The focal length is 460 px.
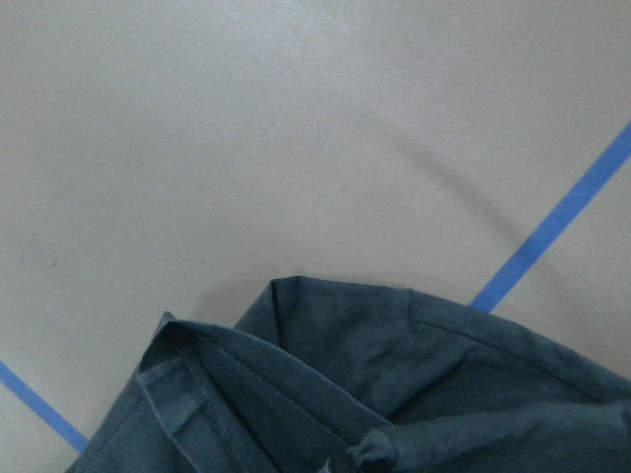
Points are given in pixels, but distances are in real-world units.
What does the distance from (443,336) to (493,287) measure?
0.109ft

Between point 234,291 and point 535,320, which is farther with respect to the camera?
point 234,291

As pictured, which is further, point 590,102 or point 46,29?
point 46,29

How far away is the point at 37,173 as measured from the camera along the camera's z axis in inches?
9.73

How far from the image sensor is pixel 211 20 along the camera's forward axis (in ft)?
0.744

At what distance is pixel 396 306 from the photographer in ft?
0.722

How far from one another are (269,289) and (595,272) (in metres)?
0.152

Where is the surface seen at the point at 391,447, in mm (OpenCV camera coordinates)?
(29, 83, 178)

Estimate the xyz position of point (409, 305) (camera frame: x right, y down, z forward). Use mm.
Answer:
(45, 34, 219)

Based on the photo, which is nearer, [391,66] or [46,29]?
[391,66]

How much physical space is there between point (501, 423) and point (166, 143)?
207 mm

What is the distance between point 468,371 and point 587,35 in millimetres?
161

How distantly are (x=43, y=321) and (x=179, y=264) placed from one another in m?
0.088

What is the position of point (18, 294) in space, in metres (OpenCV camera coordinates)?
(-0.167, 0.033, 0.254)

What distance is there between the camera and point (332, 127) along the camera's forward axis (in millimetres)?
221

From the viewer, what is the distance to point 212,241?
0.234m

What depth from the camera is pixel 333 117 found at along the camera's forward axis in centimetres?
22.1

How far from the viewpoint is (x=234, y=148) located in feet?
0.748

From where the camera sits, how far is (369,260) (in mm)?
220

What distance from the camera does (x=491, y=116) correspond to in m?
0.210

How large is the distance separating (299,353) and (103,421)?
0.108m
